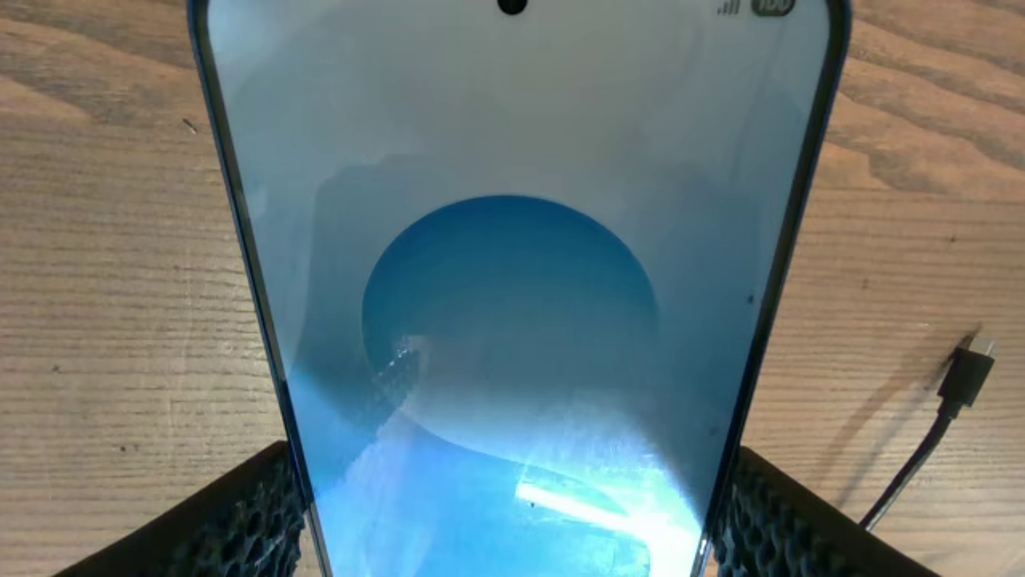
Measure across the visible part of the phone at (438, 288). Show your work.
True span ~ 7.6 cm
Edge pixels: (253, 288), (780, 288)
Span in the image = 780 - 253 = 527 px
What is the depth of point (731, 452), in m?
0.084
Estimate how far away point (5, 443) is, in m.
0.157
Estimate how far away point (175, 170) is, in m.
0.142
